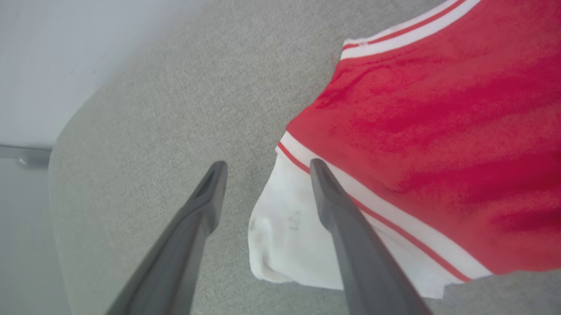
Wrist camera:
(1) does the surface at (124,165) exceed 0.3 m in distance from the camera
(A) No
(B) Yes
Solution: (A) No
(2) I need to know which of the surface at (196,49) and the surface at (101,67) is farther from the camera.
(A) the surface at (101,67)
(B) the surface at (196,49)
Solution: (A) the surface at (101,67)
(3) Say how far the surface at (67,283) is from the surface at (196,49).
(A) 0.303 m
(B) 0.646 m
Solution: (A) 0.303 m
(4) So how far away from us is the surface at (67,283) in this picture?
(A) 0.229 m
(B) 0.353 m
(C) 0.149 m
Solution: (A) 0.229 m
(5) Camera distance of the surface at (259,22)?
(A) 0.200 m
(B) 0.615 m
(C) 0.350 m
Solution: (A) 0.200 m
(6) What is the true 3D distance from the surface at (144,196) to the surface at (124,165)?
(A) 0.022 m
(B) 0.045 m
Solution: (B) 0.045 m
